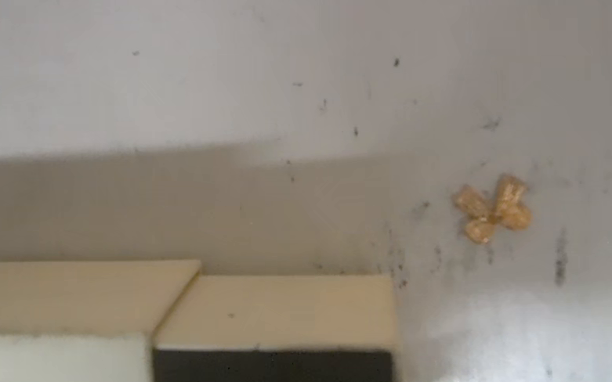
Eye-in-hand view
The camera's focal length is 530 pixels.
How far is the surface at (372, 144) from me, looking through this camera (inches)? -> 4.9 inches.
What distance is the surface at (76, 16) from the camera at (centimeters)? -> 12.0 centimeters.
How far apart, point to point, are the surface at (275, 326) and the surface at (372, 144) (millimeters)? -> 46 millimeters.
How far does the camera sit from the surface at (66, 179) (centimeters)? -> 12.8 centimeters.
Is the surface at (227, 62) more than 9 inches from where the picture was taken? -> Nope.
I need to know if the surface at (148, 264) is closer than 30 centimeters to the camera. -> Yep.
